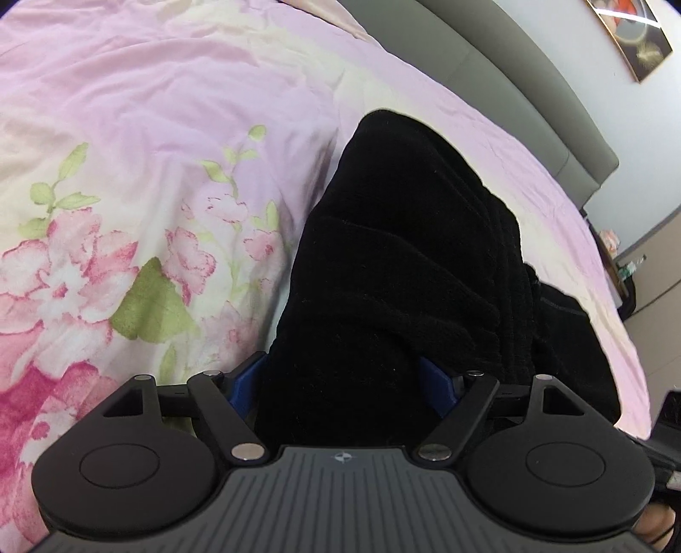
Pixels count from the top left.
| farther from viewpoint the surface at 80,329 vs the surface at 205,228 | The surface at 205,228 |
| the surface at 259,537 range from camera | 3.7 centimetres |
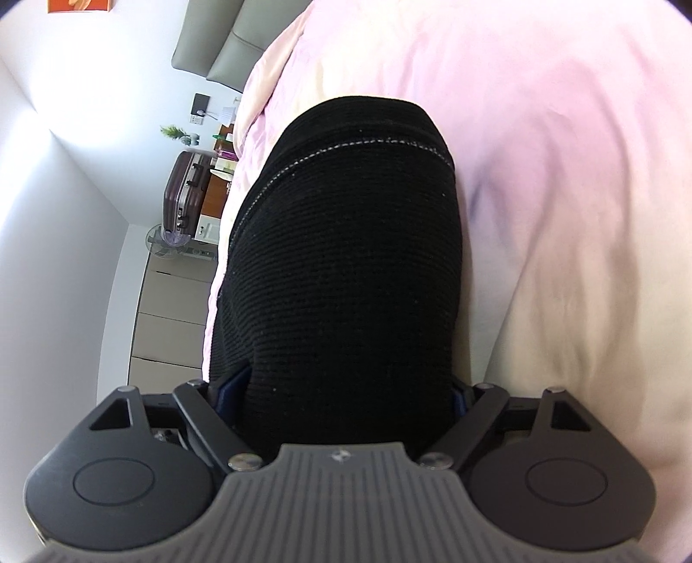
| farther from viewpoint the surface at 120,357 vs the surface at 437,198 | The surface at 120,357 |
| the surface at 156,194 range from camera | 223.8 centimetres |
